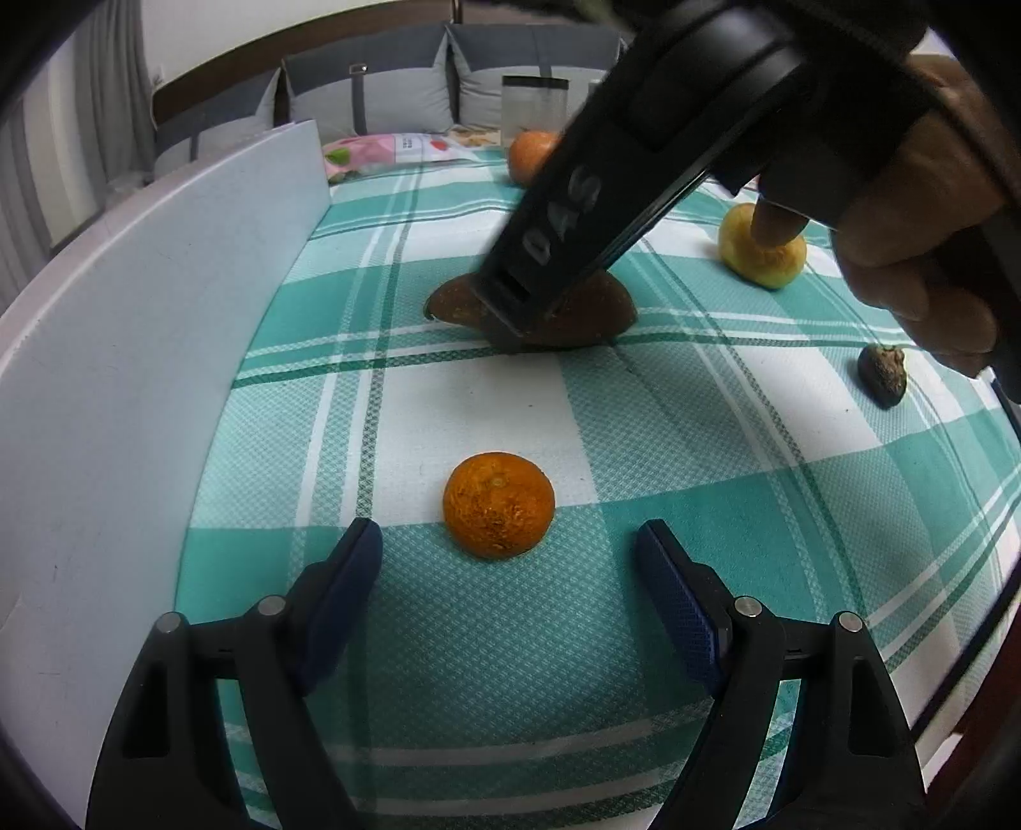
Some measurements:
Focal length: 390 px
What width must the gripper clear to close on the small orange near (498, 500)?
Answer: 0.031 m
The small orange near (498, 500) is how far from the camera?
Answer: 0.103 m
